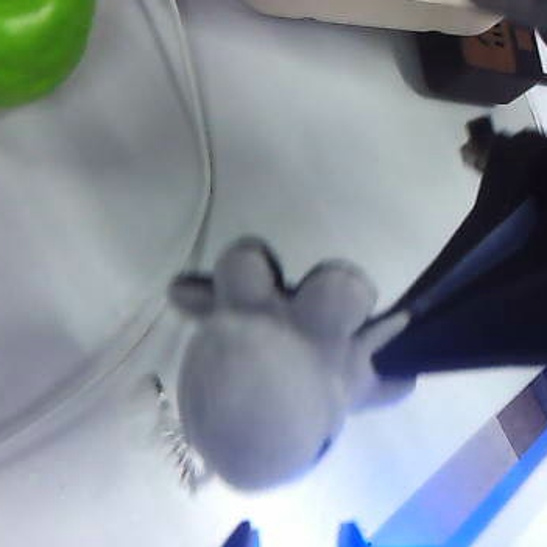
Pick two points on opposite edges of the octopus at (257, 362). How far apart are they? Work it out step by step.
Real size ≈ 7.1 cm
Edges: (180, 424), (367, 274)
Size in pixels = √((367 - 180)² + (424 - 274)²) = 240 px
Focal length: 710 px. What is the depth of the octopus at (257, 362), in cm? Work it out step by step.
Depth = focal length × real size / size in pixels = 710 × 7.1 / 240 = 21.0 cm
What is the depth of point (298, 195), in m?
0.366
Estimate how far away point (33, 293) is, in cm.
28.5
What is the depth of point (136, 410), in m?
0.296
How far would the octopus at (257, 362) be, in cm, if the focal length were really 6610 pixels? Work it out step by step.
Depth = focal length × real size / size in pixels = 6610 × 7.1 / 240 = 195.5 cm
